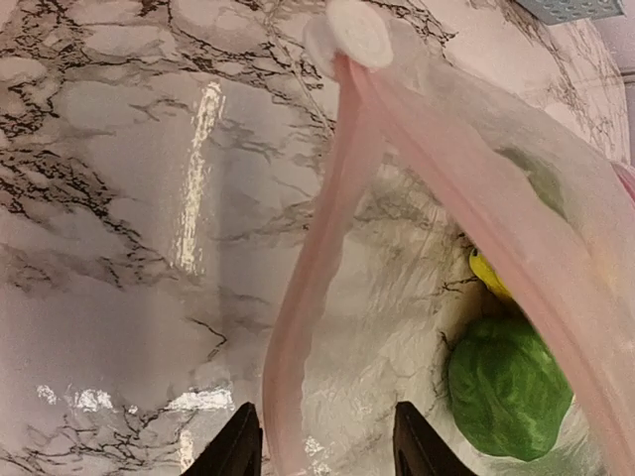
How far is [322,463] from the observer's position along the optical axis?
0.142 meters

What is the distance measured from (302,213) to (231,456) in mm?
86

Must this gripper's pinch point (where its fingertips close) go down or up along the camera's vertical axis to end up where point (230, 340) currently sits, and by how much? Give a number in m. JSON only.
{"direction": "up", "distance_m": 0.018}

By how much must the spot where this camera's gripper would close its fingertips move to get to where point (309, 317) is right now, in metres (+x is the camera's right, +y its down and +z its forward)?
(-0.007, -0.024, 0.038)

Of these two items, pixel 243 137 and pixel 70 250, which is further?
pixel 243 137

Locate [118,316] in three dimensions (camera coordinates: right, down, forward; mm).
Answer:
(-68, 24, 95)

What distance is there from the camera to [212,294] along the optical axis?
0.365 feet

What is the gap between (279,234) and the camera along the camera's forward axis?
12.1cm

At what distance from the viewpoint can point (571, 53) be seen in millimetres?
264

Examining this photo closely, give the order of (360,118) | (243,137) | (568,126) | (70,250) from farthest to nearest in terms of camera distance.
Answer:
(568,126)
(360,118)
(243,137)
(70,250)

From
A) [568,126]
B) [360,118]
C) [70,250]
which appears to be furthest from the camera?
[568,126]

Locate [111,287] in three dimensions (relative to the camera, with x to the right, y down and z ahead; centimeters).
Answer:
(-6.9, 1.4, 9.4)

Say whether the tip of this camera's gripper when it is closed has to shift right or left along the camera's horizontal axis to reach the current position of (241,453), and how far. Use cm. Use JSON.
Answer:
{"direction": "left", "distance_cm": 2.2}

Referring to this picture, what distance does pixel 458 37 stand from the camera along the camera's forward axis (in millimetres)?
163

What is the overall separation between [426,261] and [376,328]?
0.137ft

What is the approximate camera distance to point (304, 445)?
0.445ft

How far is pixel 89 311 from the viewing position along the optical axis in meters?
0.090

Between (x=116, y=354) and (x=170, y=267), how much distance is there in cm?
3.7

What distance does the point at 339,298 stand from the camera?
137 millimetres

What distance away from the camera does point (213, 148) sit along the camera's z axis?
0.107 m

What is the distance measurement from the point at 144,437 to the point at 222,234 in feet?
0.278

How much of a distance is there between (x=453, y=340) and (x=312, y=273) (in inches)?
4.10

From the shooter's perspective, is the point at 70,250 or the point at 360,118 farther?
the point at 360,118

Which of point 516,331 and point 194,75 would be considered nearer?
point 194,75

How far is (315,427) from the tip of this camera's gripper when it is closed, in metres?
0.054

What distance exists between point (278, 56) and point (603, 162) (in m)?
0.433

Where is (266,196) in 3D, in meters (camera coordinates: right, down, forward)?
(-0.020, -0.017, 0.118)
